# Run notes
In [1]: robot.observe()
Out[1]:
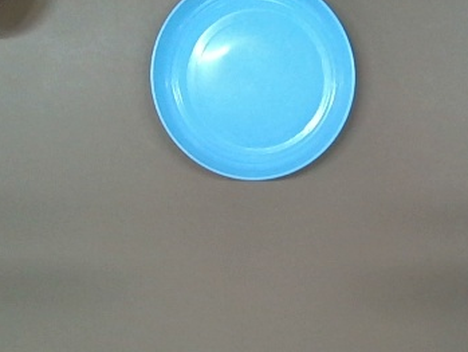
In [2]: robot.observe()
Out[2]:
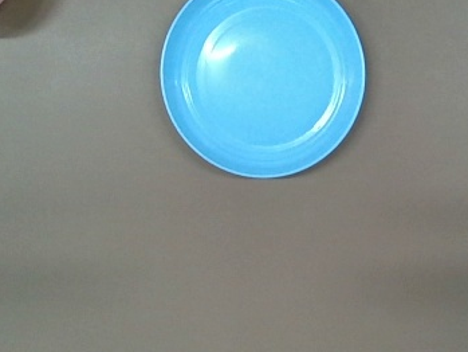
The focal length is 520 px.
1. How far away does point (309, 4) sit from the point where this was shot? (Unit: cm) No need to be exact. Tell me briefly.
Point (309, 4) sits about 50 cm away.
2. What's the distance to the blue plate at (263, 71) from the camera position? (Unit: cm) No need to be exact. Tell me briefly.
That's 52 cm.
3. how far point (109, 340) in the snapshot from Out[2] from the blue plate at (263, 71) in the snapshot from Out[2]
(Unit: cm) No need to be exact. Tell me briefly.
Roughly 34 cm.
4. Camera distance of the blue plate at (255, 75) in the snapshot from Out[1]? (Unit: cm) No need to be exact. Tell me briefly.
Somewhere near 52 cm.
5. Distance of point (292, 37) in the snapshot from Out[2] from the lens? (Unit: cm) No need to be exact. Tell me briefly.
Approximately 51 cm.
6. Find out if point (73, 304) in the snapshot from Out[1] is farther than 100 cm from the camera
No
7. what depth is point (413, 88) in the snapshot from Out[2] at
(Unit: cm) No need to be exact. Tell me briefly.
It's roughly 51 cm from the lens.
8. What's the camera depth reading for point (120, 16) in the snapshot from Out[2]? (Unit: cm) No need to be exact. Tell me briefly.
Approximately 54 cm.
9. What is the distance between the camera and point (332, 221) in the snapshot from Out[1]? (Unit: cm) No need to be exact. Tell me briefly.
Maybe 54 cm.
